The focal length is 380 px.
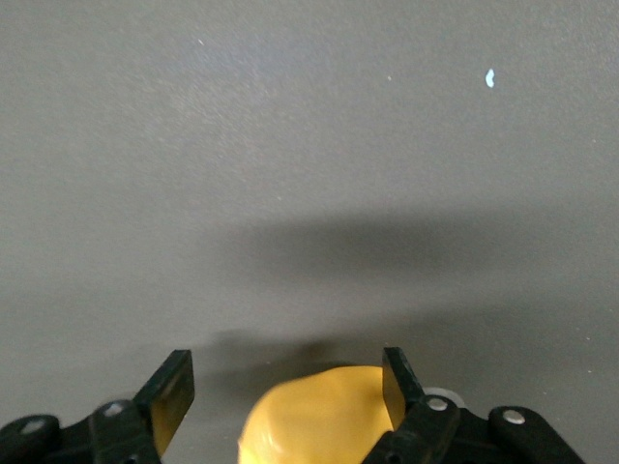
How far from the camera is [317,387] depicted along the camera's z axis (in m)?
0.17

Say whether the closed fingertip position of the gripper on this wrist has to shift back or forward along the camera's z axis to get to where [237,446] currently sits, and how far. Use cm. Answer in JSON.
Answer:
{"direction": "forward", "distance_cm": 3.1}

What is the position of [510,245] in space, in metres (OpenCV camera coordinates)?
(0.093, 0.004, 0.176)

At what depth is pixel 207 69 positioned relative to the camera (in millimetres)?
164

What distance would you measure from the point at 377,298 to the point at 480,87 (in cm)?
10.6

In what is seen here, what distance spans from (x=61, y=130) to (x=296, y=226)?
0.12 meters

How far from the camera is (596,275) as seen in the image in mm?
178

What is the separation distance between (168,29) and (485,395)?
0.23 meters

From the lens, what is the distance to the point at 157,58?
0.16 metres

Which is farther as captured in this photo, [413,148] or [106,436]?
[413,148]

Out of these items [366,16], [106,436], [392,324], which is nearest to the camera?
[106,436]

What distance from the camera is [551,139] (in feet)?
0.55

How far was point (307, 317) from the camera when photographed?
183 millimetres

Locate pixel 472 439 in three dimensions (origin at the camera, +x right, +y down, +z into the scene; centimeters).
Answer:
(4.3, 5.5, 10.1)

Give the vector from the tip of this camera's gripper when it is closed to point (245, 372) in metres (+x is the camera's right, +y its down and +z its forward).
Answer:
(-0.024, 0.007, 0.024)

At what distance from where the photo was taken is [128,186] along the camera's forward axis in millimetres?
173

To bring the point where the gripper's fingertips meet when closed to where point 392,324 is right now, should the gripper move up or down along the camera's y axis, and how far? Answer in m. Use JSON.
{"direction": "up", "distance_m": 0.019}

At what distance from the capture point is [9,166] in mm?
171

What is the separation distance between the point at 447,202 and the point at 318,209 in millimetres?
59

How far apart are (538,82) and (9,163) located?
242mm

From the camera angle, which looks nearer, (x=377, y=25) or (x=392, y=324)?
(x=377, y=25)

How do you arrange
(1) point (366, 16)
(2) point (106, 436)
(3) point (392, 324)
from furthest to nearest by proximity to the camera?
(3) point (392, 324) → (1) point (366, 16) → (2) point (106, 436)

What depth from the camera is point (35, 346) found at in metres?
0.19

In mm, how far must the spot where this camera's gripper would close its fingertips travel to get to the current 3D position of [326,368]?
29

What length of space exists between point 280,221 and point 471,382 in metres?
0.12

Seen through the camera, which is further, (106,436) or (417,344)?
(417,344)

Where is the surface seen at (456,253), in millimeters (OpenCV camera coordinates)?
(68, 8, 177)
